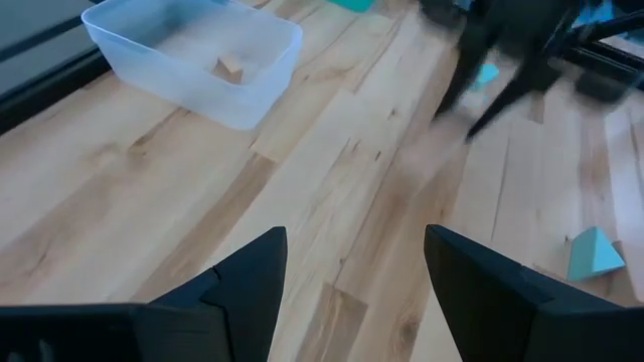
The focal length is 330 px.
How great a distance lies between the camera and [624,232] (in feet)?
1.185

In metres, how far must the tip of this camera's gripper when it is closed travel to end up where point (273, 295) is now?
0.034

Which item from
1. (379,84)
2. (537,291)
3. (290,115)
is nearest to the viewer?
(537,291)

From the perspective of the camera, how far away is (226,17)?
14.94 inches

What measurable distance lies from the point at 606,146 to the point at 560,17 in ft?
1.000

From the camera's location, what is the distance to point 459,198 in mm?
347

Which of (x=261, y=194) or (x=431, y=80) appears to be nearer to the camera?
(x=261, y=194)

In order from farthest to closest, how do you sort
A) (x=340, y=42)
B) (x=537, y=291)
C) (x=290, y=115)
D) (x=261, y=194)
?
(x=340, y=42) > (x=290, y=115) > (x=261, y=194) > (x=537, y=291)

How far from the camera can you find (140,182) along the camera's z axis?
0.291 m

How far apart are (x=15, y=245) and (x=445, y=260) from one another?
308 millimetres

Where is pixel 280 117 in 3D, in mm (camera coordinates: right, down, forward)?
(-51, -76, 367)

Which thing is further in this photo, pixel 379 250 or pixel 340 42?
pixel 340 42

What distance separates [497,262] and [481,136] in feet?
1.246

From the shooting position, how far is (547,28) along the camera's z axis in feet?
0.822

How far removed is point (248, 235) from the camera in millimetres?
281

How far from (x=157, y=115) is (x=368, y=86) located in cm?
25.5

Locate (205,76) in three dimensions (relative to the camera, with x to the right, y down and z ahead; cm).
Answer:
(-10.8, -9.7, 29.3)

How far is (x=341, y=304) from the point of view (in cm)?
26.2

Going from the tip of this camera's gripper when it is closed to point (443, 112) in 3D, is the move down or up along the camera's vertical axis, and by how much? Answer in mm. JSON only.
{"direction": "up", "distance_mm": 88}

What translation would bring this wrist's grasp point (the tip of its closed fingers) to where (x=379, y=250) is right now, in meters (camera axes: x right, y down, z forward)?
(0.039, 0.041, 0.186)

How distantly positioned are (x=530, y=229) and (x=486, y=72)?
0.877 ft

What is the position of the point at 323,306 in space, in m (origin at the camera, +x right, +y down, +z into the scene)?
(-0.001, 0.097, 0.259)

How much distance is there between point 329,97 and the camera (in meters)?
0.403

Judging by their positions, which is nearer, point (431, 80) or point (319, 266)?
point (319, 266)

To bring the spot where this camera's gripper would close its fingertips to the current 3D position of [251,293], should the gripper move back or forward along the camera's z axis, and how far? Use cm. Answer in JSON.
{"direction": "back", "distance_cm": 3.8}

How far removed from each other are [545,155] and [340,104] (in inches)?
10.68

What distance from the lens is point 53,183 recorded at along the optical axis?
10.86 inches
